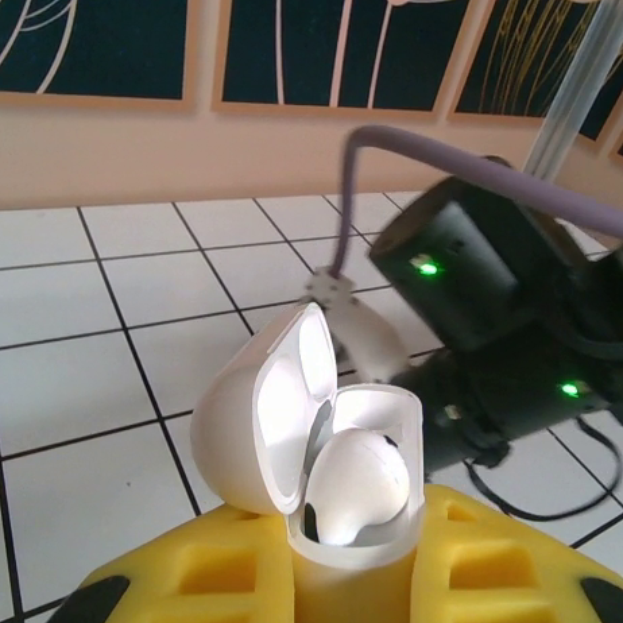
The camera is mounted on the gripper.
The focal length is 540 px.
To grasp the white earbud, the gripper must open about 0.6 inches.
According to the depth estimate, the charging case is 3.0 inches from the camera.
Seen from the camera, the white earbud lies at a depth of 3.0 inches.
